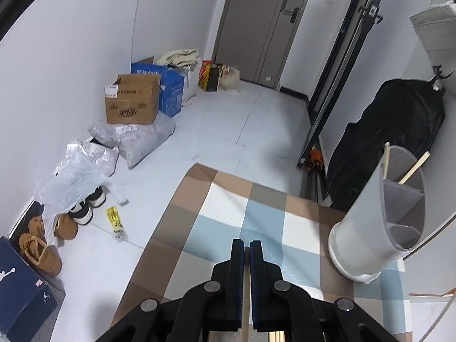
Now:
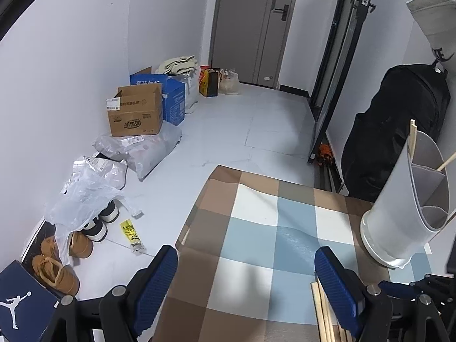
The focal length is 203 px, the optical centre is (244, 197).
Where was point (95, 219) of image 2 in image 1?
[82, 203]
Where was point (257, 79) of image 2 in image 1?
[259, 78]
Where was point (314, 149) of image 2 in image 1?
[304, 154]
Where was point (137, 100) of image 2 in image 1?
[134, 89]
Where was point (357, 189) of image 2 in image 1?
[340, 198]
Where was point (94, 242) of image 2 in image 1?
[79, 226]
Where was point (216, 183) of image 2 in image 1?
[190, 181]
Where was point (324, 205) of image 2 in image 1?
[295, 212]
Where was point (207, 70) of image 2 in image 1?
[209, 65]
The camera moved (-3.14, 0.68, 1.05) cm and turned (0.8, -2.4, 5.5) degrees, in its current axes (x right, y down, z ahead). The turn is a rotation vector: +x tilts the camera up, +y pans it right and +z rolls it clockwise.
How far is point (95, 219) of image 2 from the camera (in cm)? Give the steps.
Same point in image 1: (82, 203)
Lens distortion: too large to triangulate
Depth by eye ~ 57.1 cm
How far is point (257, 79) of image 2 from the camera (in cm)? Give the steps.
Same point in image 1: (259, 78)
Lens distortion: too large to triangulate
Depth by eye ~ 212.2 cm
